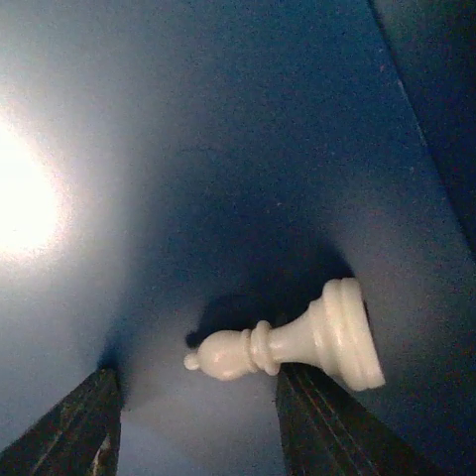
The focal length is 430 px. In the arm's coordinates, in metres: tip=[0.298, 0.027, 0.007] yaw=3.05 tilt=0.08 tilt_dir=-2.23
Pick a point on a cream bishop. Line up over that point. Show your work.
Cream bishop: pixel (294, 343)
Going straight down, the gripper lands at: (208, 392)
Gap right in the picture ≈ 0.016 m
Gap up in the picture ≈ 0.018 m
Picture right, in the arm's axes = (cos(yaw), sin(yaw)) = (cos(3.05), sin(3.05)) = (-0.996, 0.091)
Picture up, in the arm's axes = (-sin(yaw), cos(yaw)) = (-0.091, -0.996)
Move = gap right × picture right + gap up × picture up = 0.016 × (-0.996, 0.091) + 0.018 × (-0.091, -0.996) = (-0.018, -0.016) m
New position = tip + move = (0.298, 0.027) + (-0.018, -0.016) = (0.280, 0.011) m
Length of the move = √((-0.018)² + (-0.016)²) = 0.024 m
Lined up before moving (within 0.02 m)? 0.024 ≥ 0.02, so no
